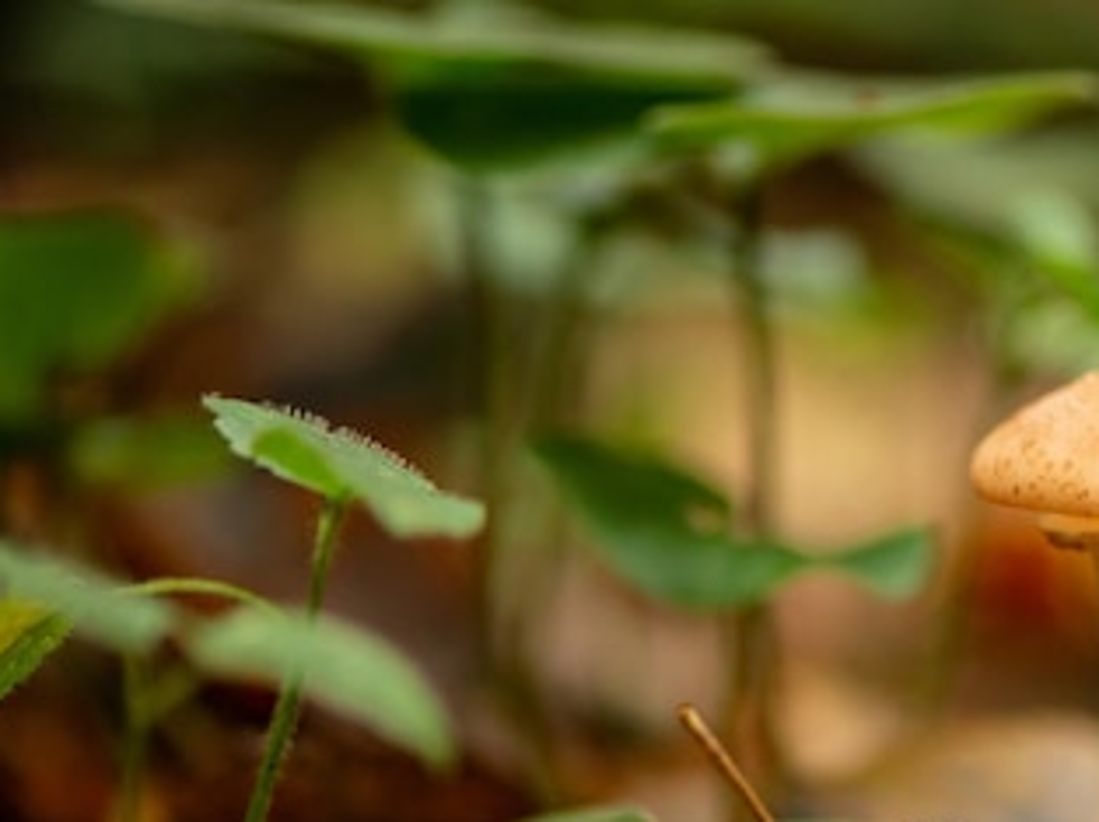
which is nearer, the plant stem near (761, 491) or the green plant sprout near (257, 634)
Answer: the green plant sprout
